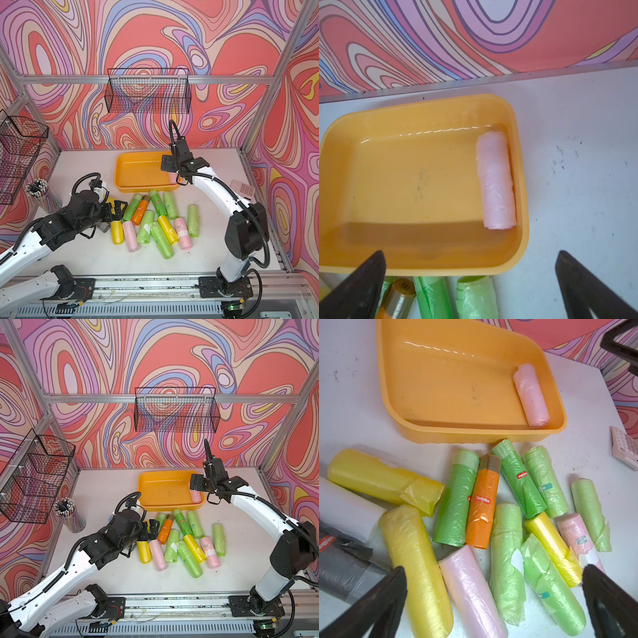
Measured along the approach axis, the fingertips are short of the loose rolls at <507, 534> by 5.8 inches.
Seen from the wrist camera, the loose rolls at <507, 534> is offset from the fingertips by 0.9 inches right.
